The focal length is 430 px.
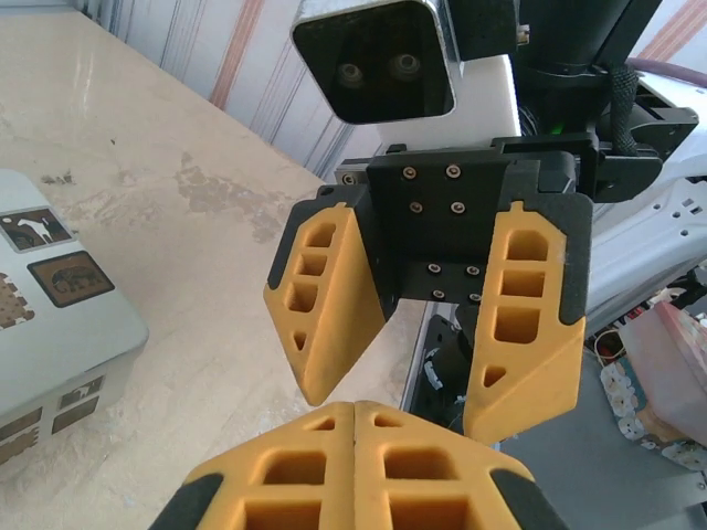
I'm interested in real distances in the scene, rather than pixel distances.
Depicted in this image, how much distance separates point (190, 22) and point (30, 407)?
0.680 meters

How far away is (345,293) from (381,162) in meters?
0.051

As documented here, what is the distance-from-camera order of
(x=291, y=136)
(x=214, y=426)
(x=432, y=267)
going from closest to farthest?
(x=432, y=267), (x=214, y=426), (x=291, y=136)

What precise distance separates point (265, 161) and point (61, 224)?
15.16 inches

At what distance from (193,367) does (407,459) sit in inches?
13.68

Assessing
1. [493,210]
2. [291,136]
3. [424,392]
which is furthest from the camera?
[291,136]

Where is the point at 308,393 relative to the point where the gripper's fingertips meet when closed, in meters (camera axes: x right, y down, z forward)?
(-0.013, 0.005, 0.033)

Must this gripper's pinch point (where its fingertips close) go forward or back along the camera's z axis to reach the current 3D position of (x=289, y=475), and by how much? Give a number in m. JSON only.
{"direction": "back", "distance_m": 0.020}

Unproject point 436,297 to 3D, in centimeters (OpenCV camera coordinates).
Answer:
(3.8, 1.5, 18.5)

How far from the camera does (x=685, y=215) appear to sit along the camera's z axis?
37.7 centimetres

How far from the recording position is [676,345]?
631 millimetres

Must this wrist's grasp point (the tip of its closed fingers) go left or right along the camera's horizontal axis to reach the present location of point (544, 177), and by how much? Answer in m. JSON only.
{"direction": "right", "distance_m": 0.059}

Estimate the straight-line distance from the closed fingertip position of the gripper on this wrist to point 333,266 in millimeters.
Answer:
57

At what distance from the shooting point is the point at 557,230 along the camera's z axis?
117mm

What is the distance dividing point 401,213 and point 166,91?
624 mm

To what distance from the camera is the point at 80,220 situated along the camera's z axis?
1.385 feet

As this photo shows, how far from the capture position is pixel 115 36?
0.757m

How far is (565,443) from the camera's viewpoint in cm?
57.3

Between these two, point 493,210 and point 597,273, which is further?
point 597,273

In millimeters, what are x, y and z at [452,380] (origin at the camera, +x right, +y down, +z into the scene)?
(117, 134, 486)

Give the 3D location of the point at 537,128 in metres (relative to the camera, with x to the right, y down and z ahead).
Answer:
(0.089, -0.063, 0.203)

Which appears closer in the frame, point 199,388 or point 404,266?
point 404,266

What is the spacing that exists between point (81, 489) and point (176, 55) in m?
0.702

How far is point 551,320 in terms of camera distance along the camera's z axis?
0.348ft

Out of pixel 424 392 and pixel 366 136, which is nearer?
pixel 424 392

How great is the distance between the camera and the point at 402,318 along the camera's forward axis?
57.5 centimetres

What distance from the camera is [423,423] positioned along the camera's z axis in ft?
0.258
